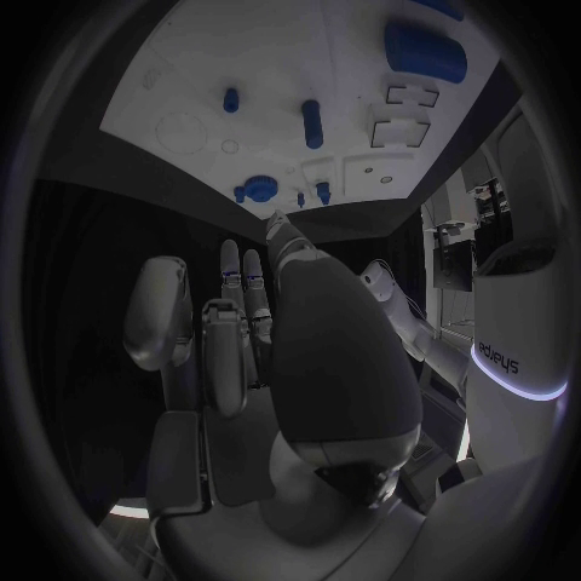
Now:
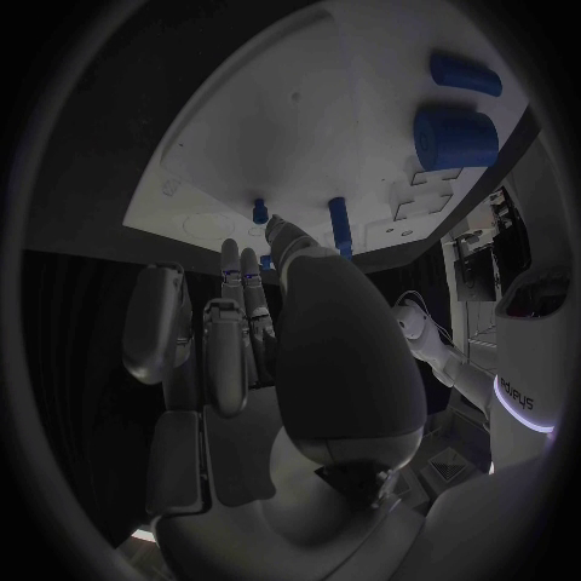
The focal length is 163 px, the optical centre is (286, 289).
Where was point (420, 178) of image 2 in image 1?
[395, 96]
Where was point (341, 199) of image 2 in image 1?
[315, 103]
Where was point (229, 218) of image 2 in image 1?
[203, 123]
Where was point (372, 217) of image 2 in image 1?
[349, 147]
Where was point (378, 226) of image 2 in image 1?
[356, 163]
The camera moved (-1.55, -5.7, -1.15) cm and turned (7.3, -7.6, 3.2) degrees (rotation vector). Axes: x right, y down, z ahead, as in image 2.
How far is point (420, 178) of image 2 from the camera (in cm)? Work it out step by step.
Match in image 1: (395, 96)
Lens distortion: too large to triangulate
Depth by eye ≈ 10.4 cm
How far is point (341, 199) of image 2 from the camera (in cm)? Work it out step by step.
Match in image 1: (315, 103)
Lens distortion: too large to triangulate
Depth by eye ≈ 13.4 cm
